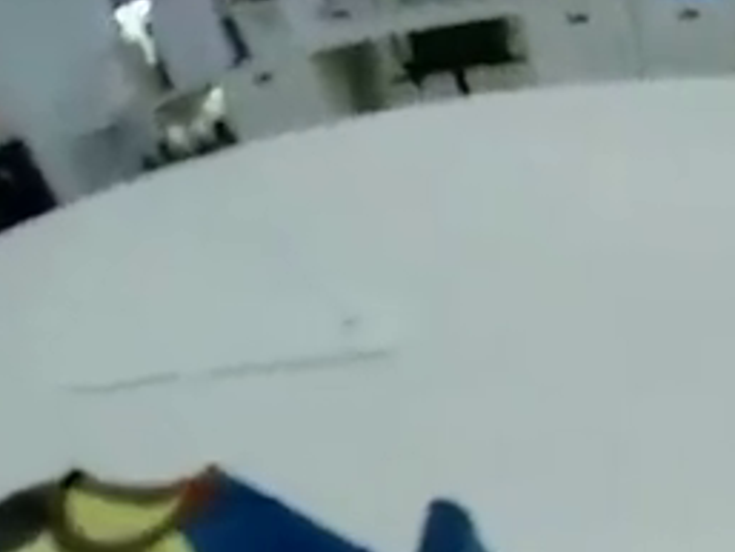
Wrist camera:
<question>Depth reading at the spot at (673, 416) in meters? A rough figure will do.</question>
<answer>0.28</answer>
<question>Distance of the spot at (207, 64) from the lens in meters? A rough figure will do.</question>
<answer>2.32</answer>
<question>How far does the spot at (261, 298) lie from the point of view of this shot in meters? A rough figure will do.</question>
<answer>0.51</answer>
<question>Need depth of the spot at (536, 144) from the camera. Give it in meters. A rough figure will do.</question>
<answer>0.66</answer>
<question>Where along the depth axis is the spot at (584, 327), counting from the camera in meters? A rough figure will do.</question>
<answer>0.36</answer>
